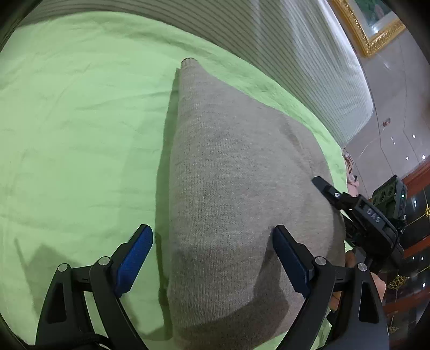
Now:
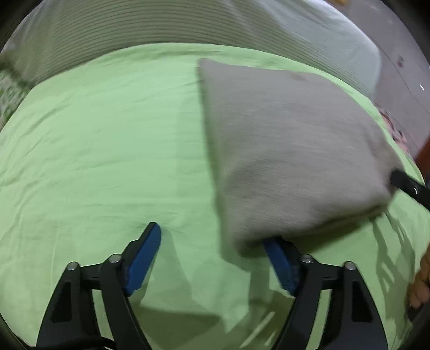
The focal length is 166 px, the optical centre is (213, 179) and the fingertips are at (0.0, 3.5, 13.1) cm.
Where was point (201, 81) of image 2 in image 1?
[176, 91]
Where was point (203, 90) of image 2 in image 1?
[175, 104]
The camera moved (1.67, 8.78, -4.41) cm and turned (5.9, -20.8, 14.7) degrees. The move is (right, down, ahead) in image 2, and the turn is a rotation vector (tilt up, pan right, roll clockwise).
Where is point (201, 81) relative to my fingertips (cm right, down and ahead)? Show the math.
Match in image 1: (176, 91)
Lens distortion: too large to triangulate
Depth by eye ≈ 24.1 cm
Right of the camera ≈ -1.9 cm
Down from the camera ≈ -16.4 cm
Offset = (right, down, depth) − fingertips = (-1.9, -16.4, 24.1) − (0.0, 3.5, 13.1) = (-1.9, -19.9, 11.0) cm
Between the fingers? no
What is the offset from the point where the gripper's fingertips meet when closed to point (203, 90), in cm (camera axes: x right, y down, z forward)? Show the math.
Match in image 1: (175, 104)
Lens distortion: too large to triangulate
Depth by eye ≈ 23.1 cm
Right of the camera ≈ -1.6 cm
Down from the camera ≈ -14.0 cm
Offset = (right, down, depth) − fingertips = (-1.6, -14.0, 23.1) − (0.0, 3.5, 13.1) = (-1.6, -17.5, 10.0) cm
Between the fingers? no
